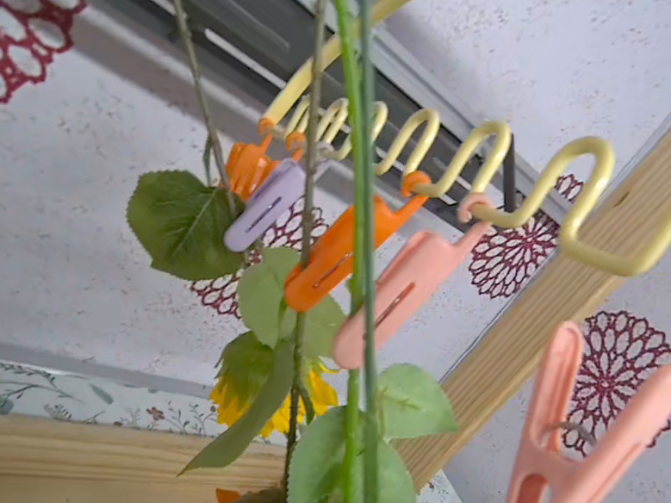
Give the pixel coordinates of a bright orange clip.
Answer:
(341, 247)

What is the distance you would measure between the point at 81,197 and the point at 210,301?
177 millimetres

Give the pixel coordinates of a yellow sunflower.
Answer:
[241, 400]

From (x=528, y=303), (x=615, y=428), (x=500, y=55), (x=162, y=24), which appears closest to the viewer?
(x=615, y=428)

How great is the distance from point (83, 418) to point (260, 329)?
0.31m

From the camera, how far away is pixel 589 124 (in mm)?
758

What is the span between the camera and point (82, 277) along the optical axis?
598 mm

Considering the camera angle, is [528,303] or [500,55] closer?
[528,303]

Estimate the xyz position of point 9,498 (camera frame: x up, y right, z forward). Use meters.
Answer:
(-0.176, -0.243, 0.435)

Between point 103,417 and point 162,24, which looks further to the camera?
point 103,417

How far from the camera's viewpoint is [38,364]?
1.940 feet

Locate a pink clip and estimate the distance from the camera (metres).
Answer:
(402, 289), 0.206 metres

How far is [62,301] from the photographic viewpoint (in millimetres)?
602

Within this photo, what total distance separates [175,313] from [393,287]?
1.655 ft

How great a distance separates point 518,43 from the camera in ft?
2.11

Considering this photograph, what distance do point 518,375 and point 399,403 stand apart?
0.725ft

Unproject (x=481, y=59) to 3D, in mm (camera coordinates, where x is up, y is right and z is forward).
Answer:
(186, 157, 638)

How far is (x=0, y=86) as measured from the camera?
1.588 ft

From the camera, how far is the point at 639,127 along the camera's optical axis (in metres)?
0.80

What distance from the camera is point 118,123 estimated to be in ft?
1.76
